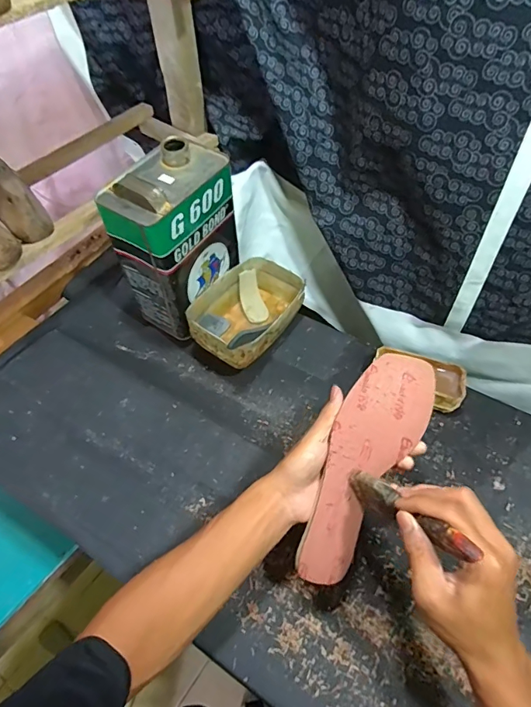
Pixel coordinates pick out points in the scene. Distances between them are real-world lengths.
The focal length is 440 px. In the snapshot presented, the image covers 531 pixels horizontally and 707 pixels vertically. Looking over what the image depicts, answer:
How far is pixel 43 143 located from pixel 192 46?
0.50 meters

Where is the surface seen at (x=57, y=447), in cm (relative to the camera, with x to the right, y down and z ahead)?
(-28.3, 12.8, 59.4)

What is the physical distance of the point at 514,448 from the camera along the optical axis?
0.58 m

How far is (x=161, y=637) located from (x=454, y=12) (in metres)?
0.69

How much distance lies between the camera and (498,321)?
2.364 feet

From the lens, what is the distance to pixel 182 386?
68.9 cm

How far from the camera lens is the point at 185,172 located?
577 millimetres

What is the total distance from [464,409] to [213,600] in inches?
16.56

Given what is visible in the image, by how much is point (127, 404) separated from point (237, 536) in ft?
1.00

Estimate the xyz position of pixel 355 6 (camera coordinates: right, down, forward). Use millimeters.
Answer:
(114, -440, 554)

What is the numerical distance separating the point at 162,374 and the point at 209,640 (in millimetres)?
386

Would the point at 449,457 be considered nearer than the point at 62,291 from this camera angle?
Yes

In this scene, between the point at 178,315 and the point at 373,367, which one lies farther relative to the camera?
the point at 178,315

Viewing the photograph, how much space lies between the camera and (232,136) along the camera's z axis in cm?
75.8

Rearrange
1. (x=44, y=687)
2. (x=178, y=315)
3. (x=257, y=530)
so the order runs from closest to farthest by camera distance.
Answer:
1. (x=44, y=687)
2. (x=257, y=530)
3. (x=178, y=315)

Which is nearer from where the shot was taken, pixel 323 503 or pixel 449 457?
pixel 323 503

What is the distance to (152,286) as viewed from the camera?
2.110ft

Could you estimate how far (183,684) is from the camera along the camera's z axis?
114.9 centimetres

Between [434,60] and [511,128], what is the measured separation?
12.1 centimetres

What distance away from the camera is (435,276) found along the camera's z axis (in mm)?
712

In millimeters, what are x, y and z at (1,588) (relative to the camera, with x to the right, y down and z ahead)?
(-443, 395, 736)

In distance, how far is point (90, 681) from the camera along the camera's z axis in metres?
0.32

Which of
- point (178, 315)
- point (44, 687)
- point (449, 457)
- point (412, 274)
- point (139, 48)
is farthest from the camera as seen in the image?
point (139, 48)
